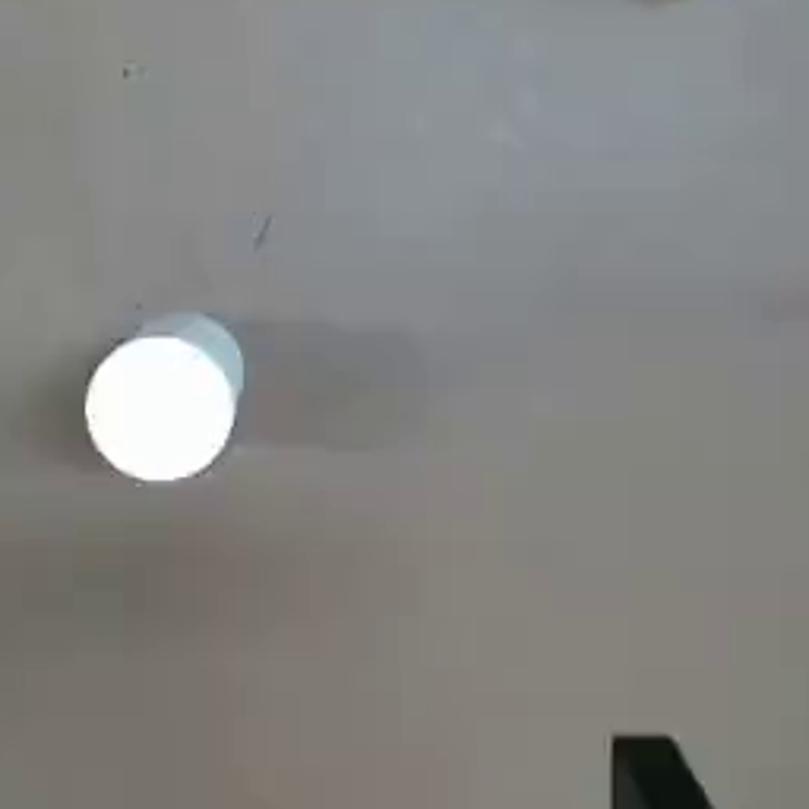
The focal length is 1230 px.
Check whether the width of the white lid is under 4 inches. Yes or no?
Yes.
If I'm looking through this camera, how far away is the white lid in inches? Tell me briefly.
Close to 18.8 inches.
